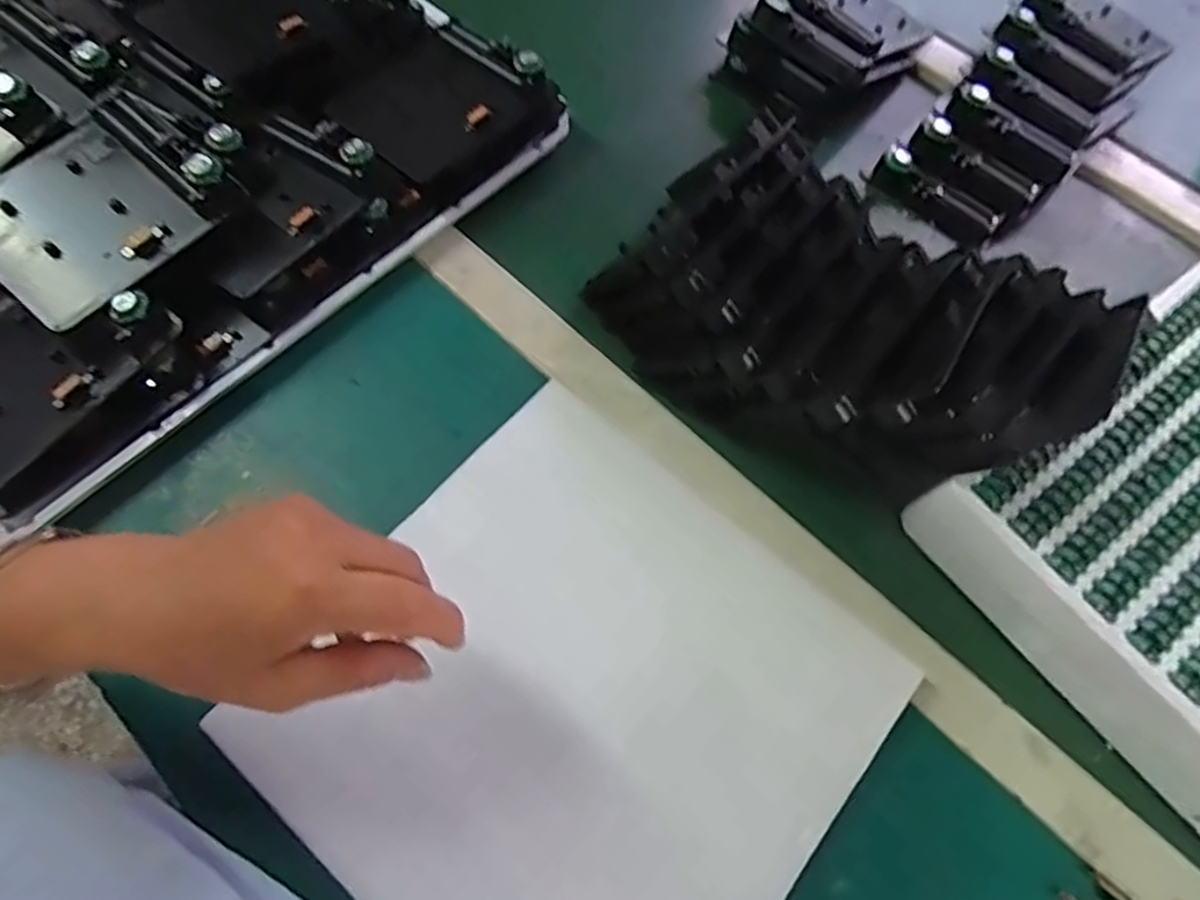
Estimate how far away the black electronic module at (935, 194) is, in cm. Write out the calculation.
Opposite edges: (878, 159), (988, 240)
Physical span ≈ 10.5 cm
Apparent span = √((988 - 878)² + (240 - 159)²) = 137 px
Focal length ≈ 720 px
Distance from the camera = focal length × physical span / apparent span = 720 × 10.5 / 137 = 55.2 cm
